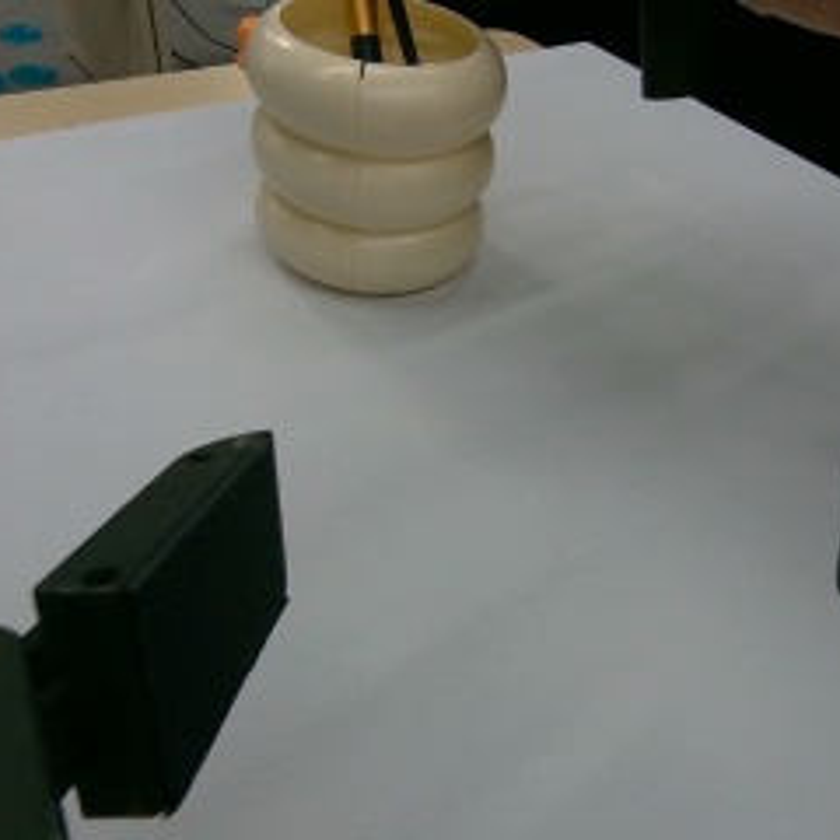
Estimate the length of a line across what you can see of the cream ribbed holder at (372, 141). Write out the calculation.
Physical size ≈ 9.6 cm
Edges: (253, 147), (491, 147)
Size in pixels = 491 - 253 = 238 px
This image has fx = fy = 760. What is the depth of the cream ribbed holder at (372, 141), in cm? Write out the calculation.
Depth = focal length × physical size / size in pixels = 760 × 9.6 / 238 = 30.7 cm
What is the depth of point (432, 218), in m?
0.316
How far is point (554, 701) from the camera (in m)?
0.220
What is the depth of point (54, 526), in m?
0.232
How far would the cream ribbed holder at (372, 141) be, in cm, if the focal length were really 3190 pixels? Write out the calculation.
Depth = focal length × physical size / size in pixels = 3190 × 9.6 / 238 = 128.7 cm
